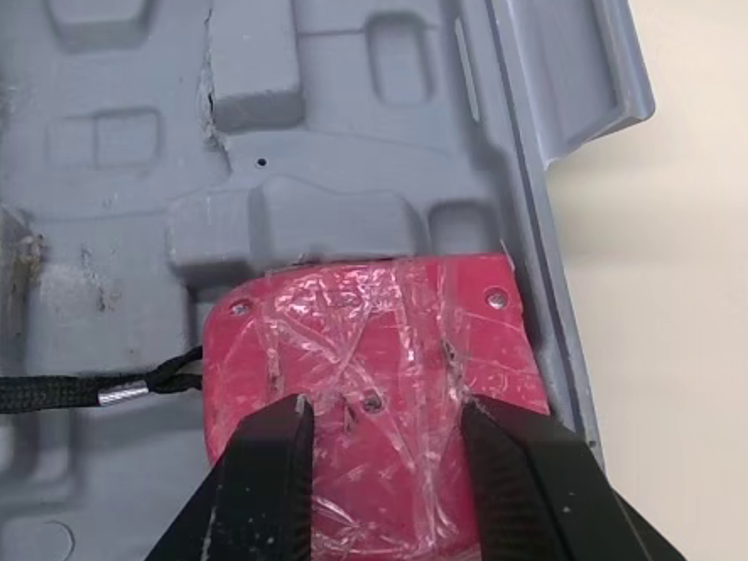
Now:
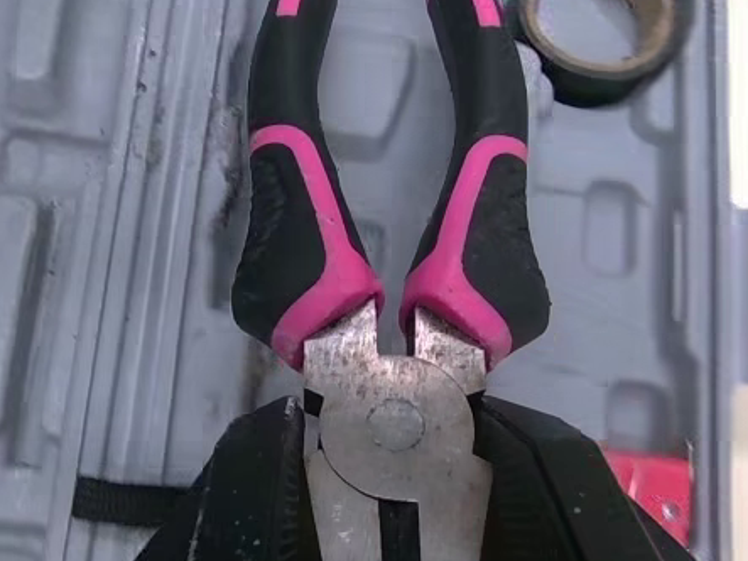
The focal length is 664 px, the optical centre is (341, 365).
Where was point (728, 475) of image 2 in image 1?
[560, 260]
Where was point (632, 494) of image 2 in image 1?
[449, 296]
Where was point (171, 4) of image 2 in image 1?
out of view
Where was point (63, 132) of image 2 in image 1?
out of view
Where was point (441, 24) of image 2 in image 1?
out of view
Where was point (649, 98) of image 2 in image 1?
out of view
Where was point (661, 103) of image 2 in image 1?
out of view
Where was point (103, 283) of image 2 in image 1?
out of view
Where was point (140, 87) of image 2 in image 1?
out of view
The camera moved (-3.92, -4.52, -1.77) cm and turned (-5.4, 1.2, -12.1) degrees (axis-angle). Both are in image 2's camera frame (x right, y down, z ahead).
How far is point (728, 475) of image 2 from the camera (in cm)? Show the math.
In image 1: (560, 260)
Lens distortion: small
Corrected for the turn = (560, 260) rotated by (5.4, -1.2, 12.1) degrees = (572, 244)
Disparity in y = 244 - 475 = -231 px
Pixels from centre = 244 - 365 = -121 px
Depth = (focal length * move down - pixels from centre * move ahead) / disparity = (664 * (-4.52) - (-121) * (-1.77)) / (-231) = (-3001.28 - 214.17) / (-231) = -3215.45 / (-231) = 13.9 cm
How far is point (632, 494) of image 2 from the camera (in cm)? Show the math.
In image 1: (449, 296)
Lens distortion: small
Corrected for the turn = (449, 296) rotated by (5.4, -1.2, 12.1) degrees = (455, 256)
Disparity in y = 256 - 494 = -238 px
Pixels from centre = 256 - 365 = -109 px
Depth = (focal length * move down - pixels from centre * move ahead) / disparity = (664 * (-4.52) - (-109) * (-1.77)) / (-238) = (-3001.28 - 192.93) / (-238) = -3194.21 / (-238) = 13.4 cm
